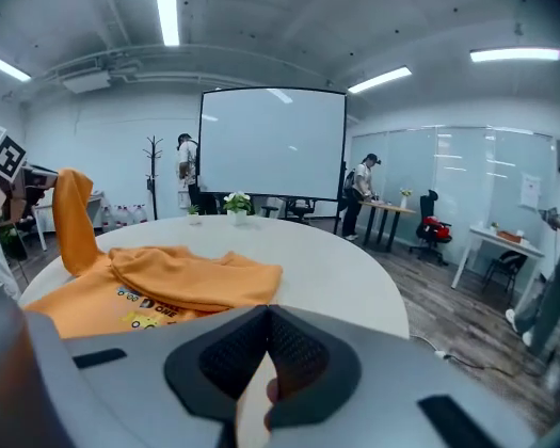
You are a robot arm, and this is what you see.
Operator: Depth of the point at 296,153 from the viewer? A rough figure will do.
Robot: 46 in.
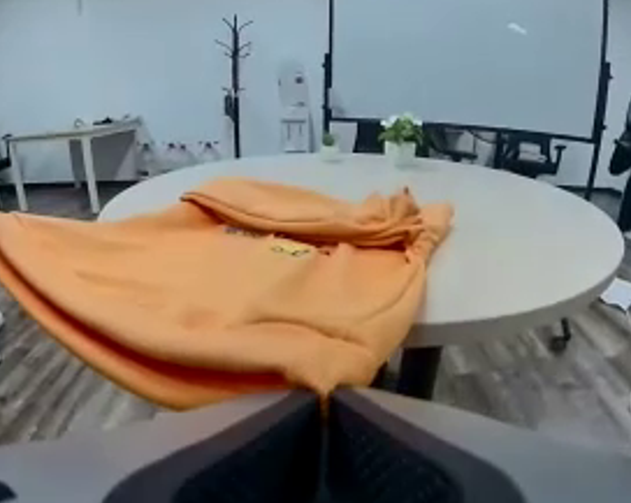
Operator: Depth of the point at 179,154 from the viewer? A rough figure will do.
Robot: 130 in.
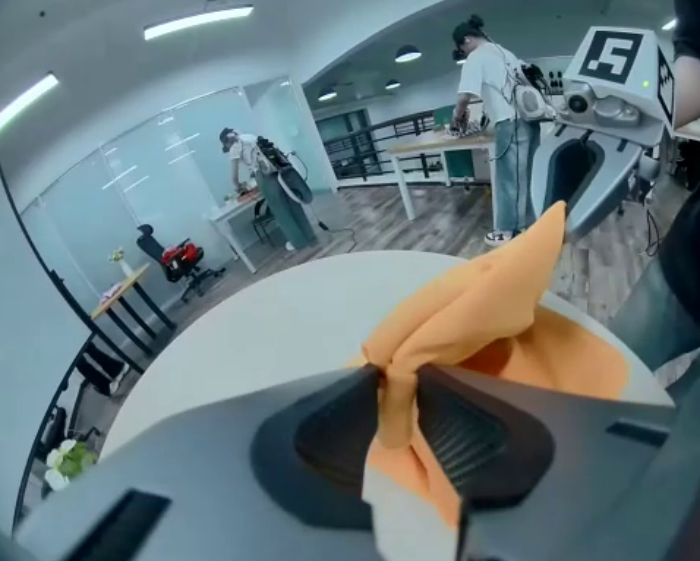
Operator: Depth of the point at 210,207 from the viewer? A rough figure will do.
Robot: 115 in.
